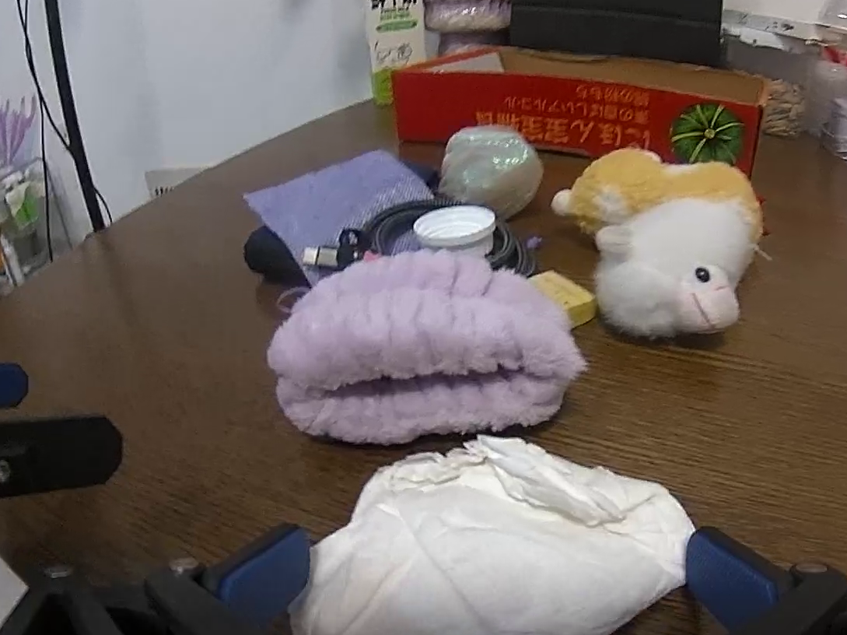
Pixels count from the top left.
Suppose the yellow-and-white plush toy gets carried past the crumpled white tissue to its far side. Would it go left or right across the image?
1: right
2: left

2

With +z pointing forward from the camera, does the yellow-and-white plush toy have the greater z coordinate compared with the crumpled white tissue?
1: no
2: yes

2

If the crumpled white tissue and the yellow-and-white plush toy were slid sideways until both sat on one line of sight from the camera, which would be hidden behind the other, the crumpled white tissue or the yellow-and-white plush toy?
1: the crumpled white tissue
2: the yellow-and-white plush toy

2

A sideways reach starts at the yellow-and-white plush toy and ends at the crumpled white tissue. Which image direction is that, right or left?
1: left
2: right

1

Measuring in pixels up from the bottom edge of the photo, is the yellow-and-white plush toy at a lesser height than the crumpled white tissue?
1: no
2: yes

1

